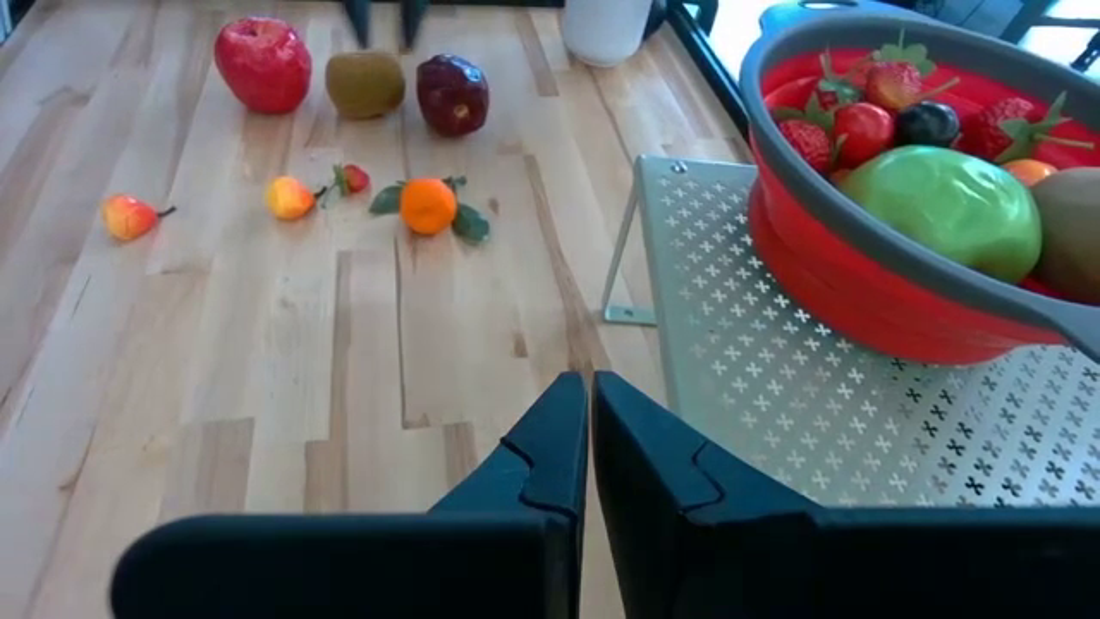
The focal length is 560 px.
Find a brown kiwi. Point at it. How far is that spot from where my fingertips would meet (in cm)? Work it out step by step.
Where the fingertips would meet: pixel (599, 404), depth ≈ 10.9 cm
Brown kiwi: pixel (365, 78), depth ≈ 48.7 cm
Forward = object depth - fingertip depth = 48.7 - 10.9 = 37.8 cm
Right of the fingertips ≈ -16.7 cm
Down from the fingertips ≈ -22.0 cm
Distance = √(forward² + right² + down²) = √(37.8² + (-16.7)² + (-22.0)²) = 46.8 cm
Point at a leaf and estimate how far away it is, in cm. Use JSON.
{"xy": [471, 224], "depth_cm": 45.1}
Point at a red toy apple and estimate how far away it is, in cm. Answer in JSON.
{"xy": [262, 54], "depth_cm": 47.5}
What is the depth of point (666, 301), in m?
0.257
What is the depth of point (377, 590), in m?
0.036
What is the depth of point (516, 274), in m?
0.434
